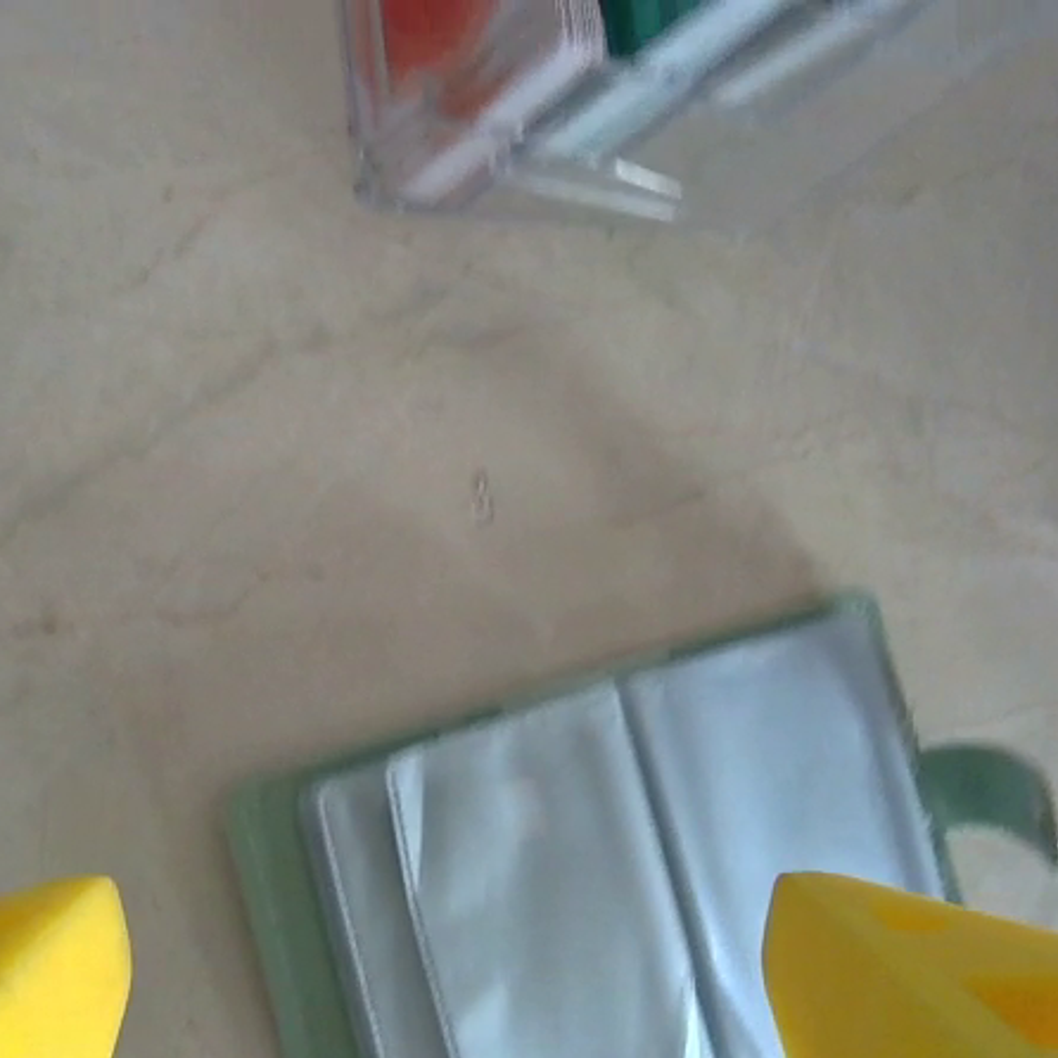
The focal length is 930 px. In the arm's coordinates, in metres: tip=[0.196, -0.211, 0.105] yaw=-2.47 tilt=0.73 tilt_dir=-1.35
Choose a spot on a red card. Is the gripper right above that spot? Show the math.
Red card: at (440, 34)
Spot straight below the gripper: (270, 845)
Offset right in the picture ≈ 0.020 m
Offset up in the picture ≈ 0.150 m
Picture right, in the arm's axes = (cos(yaw), sin(yaw)) = (cos(-2.47), sin(-2.47)) = (-0.783, -0.622)
Picture up, in the arm's axes = (-sin(yaw), cos(yaw)) = (0.622, -0.783)
Move = offset right * picture right + offset up * picture up = 0.020 * (-0.783, -0.622) + 0.150 * (0.622, -0.783) = (0.078, -0.130) m
Target = tip + move = (0.196, -0.211) + (0.078, -0.130) = (0.274, -0.341) m
Distance to move = sqrt(0.078^2 + (-0.130)^2) = 0.152 m
Lined up (within 0.02 m)? 0.152 >= 0.02, so no
